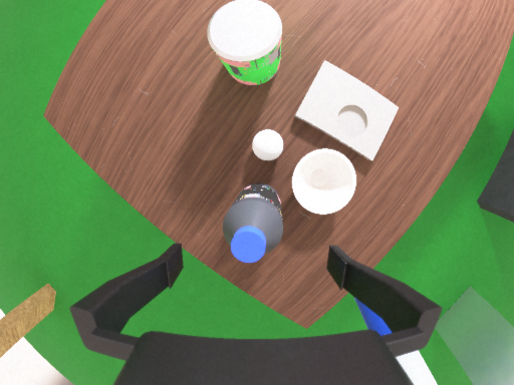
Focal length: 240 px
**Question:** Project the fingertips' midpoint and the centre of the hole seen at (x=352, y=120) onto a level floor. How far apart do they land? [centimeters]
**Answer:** 16.3

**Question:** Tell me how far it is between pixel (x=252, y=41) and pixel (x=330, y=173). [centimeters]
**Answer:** 20.0

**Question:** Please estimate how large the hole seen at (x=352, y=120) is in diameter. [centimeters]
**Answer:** 4.4

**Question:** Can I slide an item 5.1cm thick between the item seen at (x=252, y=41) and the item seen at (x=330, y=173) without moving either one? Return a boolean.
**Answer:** true

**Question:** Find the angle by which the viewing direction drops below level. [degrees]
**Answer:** 77

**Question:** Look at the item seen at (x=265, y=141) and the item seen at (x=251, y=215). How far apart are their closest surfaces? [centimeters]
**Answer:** 3.4

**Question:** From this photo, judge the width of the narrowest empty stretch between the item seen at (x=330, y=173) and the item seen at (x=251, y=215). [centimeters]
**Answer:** 2.1

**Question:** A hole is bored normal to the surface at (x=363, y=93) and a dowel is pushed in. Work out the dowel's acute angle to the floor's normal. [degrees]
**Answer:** 0

